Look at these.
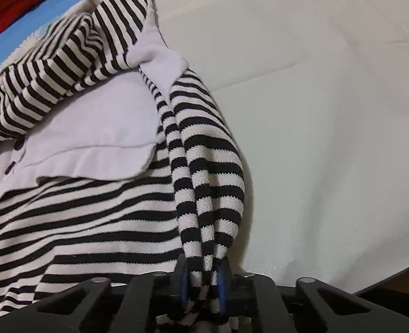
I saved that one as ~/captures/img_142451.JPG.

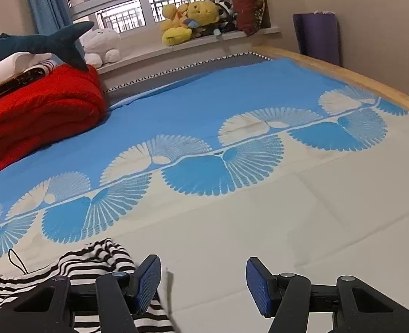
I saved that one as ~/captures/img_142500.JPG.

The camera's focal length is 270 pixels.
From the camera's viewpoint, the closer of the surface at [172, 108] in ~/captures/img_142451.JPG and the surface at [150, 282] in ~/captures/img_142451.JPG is the surface at [150, 282] in ~/captures/img_142451.JPG.
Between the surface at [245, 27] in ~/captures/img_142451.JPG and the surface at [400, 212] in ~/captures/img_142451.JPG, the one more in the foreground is the surface at [400, 212] in ~/captures/img_142451.JPG.
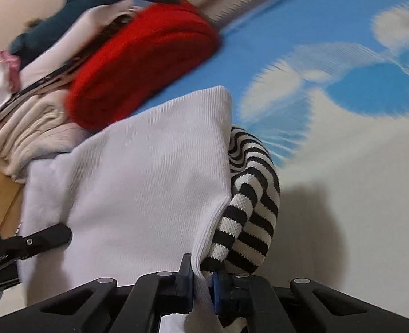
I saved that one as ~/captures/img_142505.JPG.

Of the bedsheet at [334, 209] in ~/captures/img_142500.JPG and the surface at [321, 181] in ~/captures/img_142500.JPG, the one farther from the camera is the surface at [321, 181] in ~/captures/img_142500.JPG.
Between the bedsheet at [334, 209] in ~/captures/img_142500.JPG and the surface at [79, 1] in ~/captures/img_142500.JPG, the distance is 242.8 cm.
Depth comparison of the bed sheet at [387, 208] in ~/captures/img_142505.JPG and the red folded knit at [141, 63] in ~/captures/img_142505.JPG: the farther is the red folded knit.
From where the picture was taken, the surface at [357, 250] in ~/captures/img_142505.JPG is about 19.3 cm away.
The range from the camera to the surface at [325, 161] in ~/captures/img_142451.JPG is 18.3 cm.
